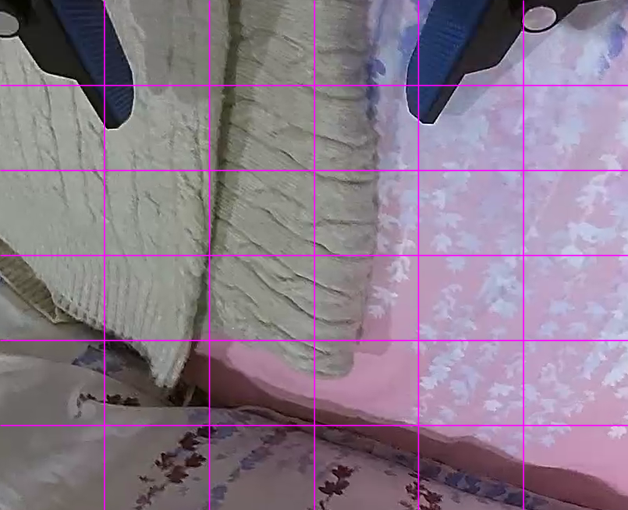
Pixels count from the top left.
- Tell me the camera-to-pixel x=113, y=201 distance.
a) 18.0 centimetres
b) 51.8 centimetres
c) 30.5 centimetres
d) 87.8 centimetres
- a)
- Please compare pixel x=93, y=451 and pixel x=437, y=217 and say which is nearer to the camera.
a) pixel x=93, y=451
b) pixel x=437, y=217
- b)
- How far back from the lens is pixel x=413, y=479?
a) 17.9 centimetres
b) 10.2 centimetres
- a)
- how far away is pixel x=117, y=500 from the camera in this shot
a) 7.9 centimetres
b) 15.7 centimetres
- b)
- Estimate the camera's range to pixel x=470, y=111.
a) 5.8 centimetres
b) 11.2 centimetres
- b)
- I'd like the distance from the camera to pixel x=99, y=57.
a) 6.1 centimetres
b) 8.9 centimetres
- b)
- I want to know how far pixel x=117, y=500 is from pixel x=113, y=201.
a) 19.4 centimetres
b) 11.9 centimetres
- b)
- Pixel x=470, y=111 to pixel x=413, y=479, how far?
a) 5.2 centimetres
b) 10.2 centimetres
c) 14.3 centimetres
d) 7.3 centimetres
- c)
